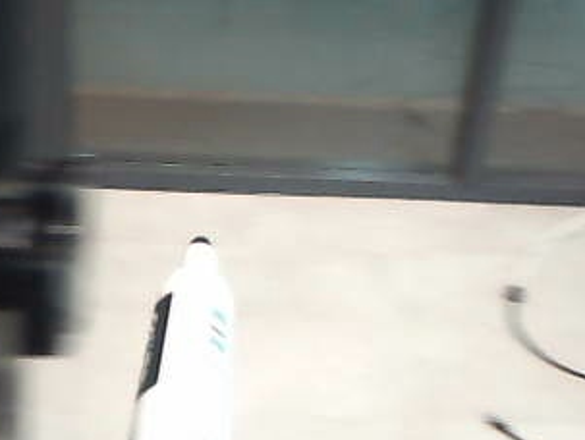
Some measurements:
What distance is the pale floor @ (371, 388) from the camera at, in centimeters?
158.2 centimeters

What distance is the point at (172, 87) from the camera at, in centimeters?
203.3 centimeters

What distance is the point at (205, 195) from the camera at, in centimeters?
220.3 centimeters

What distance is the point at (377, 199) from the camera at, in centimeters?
230.4 centimeters

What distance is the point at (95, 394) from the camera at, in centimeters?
146.1 centimeters

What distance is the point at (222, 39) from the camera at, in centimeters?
199.7 centimeters

